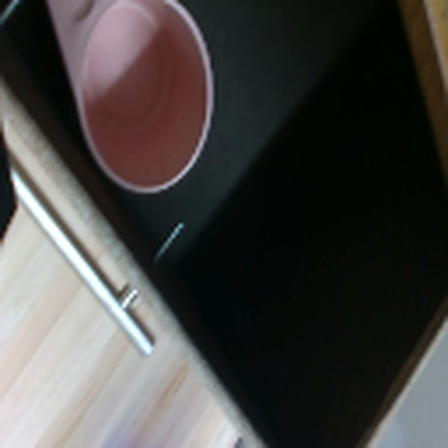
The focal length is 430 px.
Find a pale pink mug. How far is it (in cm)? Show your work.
Position in the image: (145, 92)
Endpoints: (79, 102), (207, 67)
Apparent span = sqrt((207 - 79)**2 + (102 - 67)**2) = 133 px
Real span ~ 8.0 cm
Distance from the camera = focal length * real span / apparent span = 430 * 8.0 / 133 = 25.9 cm
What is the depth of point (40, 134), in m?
0.160
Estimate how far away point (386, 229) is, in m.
0.323
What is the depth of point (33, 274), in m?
0.271
